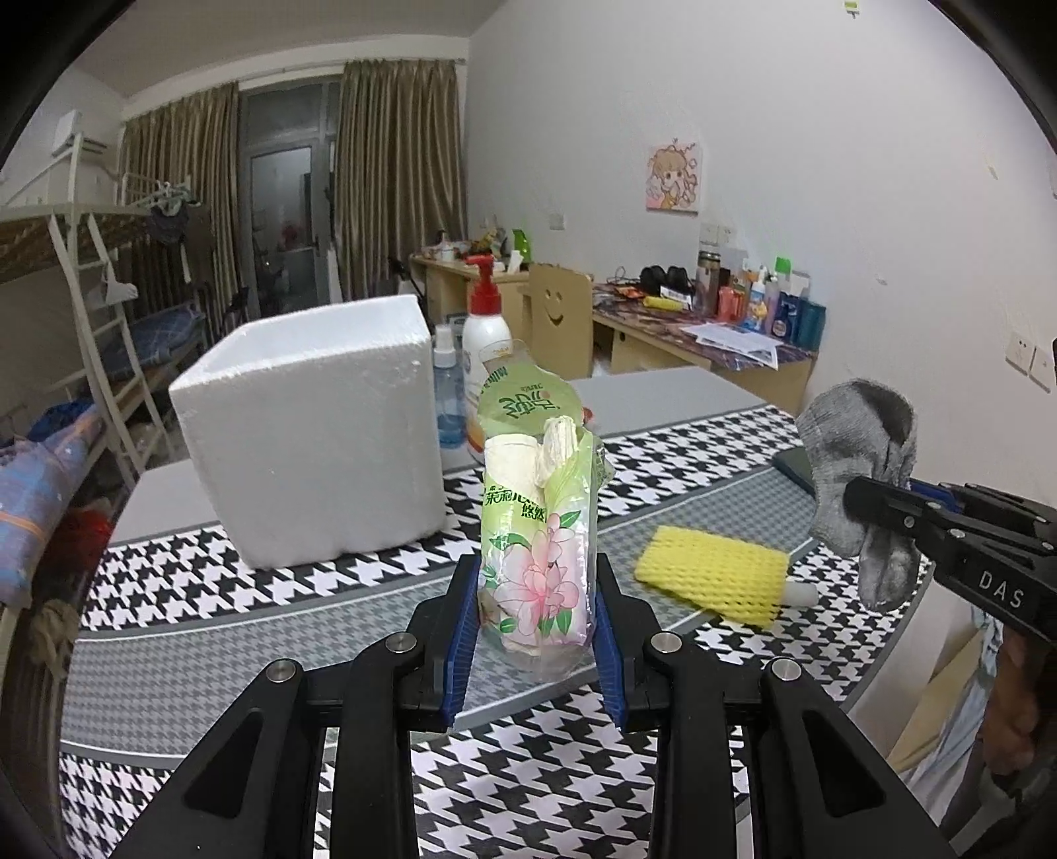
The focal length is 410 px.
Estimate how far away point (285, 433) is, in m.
0.214
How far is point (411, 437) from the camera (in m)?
0.246
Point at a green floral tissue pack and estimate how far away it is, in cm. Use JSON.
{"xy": [548, 469], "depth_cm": 11.9}
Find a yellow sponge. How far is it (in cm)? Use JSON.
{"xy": [735, 579], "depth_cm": 24.8}
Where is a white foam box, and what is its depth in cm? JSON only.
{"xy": [306, 415], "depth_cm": 21.3}
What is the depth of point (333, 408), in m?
0.217
